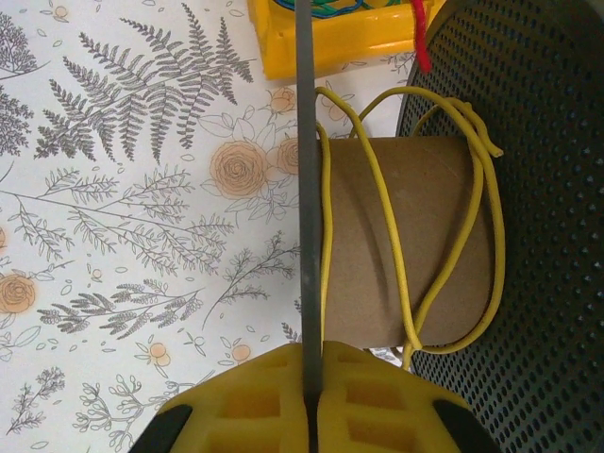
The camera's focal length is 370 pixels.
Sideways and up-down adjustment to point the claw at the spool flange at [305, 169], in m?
left: 0.002 metres, up: 0.052 metres

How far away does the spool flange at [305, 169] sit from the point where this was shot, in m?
0.065 metres

